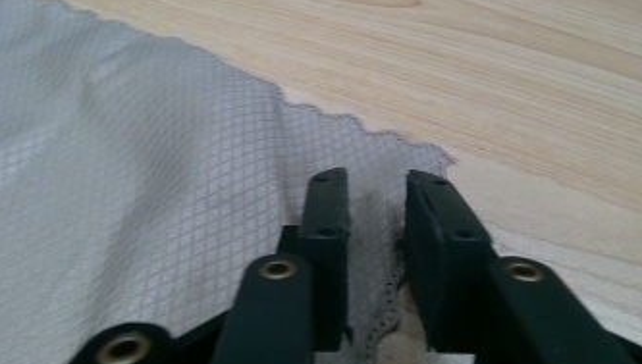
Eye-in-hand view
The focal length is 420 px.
quick q: the cloth at (80, 201) under 6cm from the cam? Write 1 for yes and 0 for no.

0

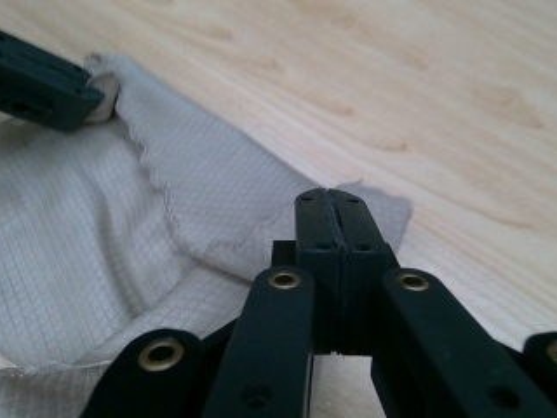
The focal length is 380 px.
quick q: the surface at (352, 389) under 30cm from the cam? Write 1 for yes and 0 for no.

1

